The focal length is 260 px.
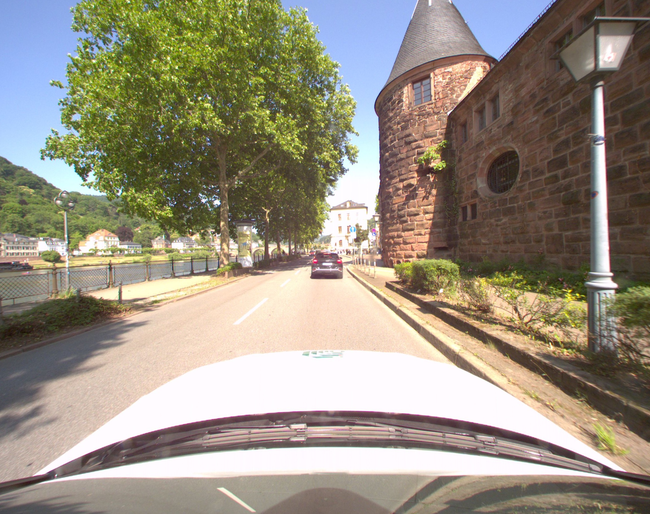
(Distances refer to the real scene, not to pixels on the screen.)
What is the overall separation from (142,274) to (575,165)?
62.7 feet

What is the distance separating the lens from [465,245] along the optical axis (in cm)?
1436

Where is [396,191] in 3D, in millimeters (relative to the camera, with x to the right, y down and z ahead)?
(4567, -4148, 16795)

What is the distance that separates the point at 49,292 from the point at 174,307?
5269 millimetres

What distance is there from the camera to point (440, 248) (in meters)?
15.9

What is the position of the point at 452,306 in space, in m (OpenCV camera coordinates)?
(2.56, 0.97, 5.34)

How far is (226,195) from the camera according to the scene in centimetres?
1776

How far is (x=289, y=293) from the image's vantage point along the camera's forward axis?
380 inches

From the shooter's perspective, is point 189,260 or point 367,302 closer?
point 367,302

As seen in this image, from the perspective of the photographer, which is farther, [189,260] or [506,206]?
[189,260]

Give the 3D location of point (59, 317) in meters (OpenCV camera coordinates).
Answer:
(-5.82, 1.30, 5.67)

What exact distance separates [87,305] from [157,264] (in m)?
10.2

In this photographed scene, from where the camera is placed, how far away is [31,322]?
16.9ft

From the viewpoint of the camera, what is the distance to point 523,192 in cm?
999

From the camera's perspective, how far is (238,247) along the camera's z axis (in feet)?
71.9

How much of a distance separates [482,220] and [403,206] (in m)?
4.75

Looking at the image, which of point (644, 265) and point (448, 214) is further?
point (448, 214)

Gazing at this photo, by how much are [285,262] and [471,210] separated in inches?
1106

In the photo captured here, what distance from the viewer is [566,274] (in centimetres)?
754

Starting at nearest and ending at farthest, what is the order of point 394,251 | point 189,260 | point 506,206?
point 506,206
point 394,251
point 189,260

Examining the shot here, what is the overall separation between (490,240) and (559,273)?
510 cm

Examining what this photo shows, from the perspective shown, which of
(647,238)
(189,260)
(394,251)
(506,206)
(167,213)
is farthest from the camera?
(189,260)

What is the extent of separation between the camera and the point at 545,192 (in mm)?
9135
